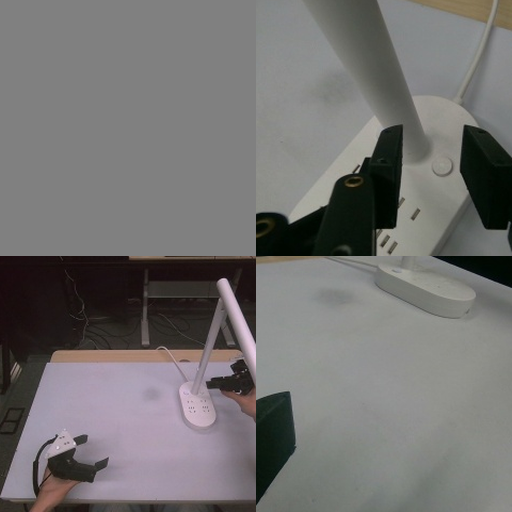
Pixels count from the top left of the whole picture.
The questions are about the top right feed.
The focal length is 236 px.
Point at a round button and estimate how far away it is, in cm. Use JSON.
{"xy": [442, 164], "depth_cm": 15.7}
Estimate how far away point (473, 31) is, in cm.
25.4
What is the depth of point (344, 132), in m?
0.230
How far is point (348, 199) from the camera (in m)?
0.061
